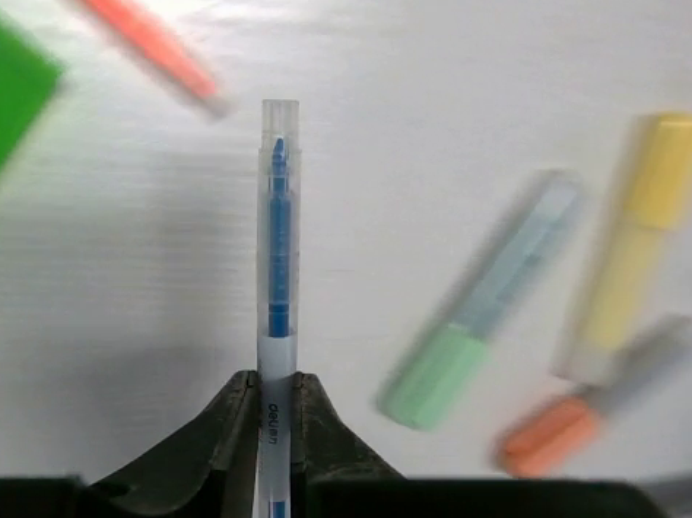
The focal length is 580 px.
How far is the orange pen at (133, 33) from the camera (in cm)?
16.2
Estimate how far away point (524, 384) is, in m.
0.26
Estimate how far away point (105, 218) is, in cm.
18.2
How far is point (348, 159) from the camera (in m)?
0.20
